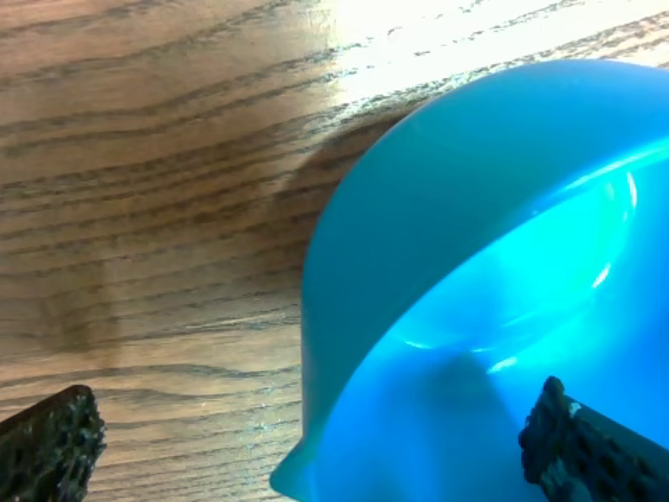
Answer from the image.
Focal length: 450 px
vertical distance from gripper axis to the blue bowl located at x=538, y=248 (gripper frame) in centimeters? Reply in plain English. Moving 2.5 centimeters up aligns it.
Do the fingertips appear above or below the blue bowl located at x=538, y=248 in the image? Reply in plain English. The fingertips appear below the blue bowl located at x=538, y=248 in the image.
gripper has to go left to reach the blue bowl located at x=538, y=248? no
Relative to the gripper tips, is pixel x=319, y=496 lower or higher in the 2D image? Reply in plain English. Pixel x=319, y=496 is lower in the 2D image.
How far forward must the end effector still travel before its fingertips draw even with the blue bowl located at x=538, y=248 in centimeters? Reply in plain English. Approximately 2.7 centimeters.
